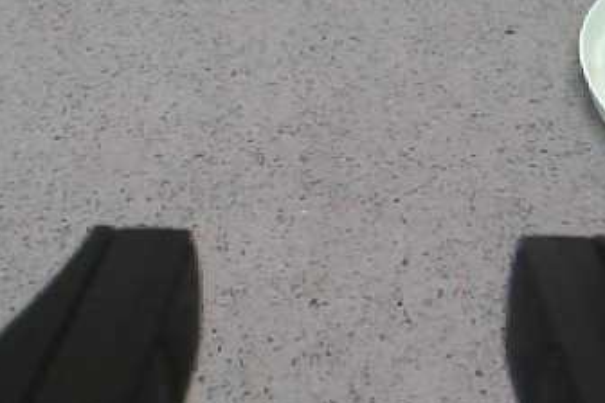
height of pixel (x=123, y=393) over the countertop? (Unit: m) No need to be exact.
0.21 m
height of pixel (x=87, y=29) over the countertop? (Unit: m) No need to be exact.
0.00 m
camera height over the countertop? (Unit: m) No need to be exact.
0.29 m
